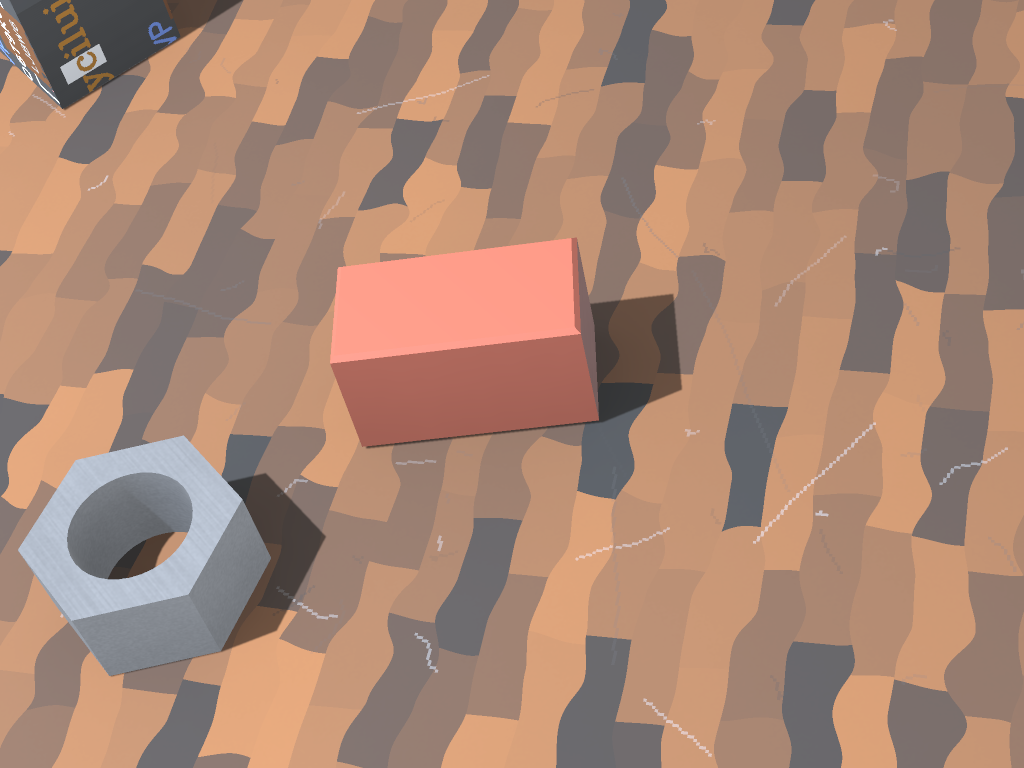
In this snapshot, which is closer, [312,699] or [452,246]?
[312,699]

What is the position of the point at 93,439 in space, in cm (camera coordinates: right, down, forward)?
(-9.1, 1.2, 37.3)

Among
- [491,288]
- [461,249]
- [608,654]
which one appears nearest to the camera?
[608,654]

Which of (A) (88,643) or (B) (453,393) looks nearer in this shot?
(A) (88,643)

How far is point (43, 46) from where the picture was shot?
1.425ft

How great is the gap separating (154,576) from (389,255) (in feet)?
0.346

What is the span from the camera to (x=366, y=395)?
0.344 meters

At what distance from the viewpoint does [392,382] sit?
341mm

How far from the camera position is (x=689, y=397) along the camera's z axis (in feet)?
1.155

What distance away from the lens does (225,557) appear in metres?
0.326

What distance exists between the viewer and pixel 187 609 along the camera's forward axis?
12.58 inches

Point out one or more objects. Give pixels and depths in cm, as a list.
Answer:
- nut (127,516): 34.6 cm

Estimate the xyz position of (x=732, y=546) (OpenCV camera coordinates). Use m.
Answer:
(0.042, 0.031, 0.327)

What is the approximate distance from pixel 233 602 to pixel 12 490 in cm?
6.6

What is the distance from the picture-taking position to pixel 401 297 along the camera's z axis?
0.344 m

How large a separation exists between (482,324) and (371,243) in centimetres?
7.1

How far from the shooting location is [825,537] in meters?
0.325

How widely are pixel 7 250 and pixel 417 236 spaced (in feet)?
0.337
